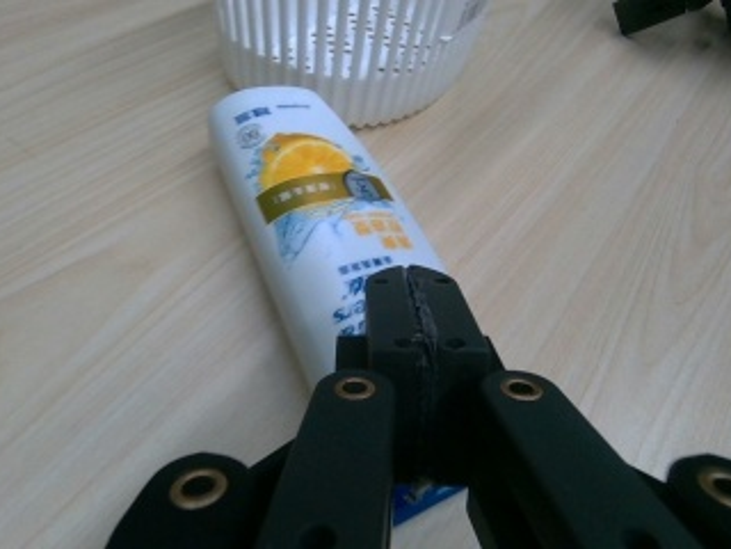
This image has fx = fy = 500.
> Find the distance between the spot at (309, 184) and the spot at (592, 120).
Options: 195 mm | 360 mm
195 mm
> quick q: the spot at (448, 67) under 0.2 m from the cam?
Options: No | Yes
No
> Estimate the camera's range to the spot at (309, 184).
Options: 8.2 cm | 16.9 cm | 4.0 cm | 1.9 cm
16.9 cm
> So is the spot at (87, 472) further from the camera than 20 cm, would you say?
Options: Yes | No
No
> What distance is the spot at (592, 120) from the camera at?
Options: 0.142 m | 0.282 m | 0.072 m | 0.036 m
0.282 m
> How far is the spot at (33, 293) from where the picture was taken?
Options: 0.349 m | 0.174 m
0.174 m
